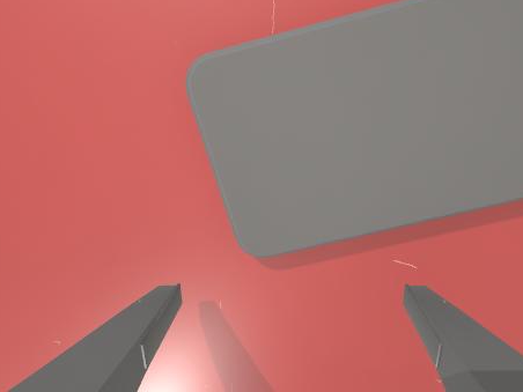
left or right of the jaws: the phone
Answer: right
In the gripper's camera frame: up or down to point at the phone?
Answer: up
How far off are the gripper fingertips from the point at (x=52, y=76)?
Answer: 0.107 m
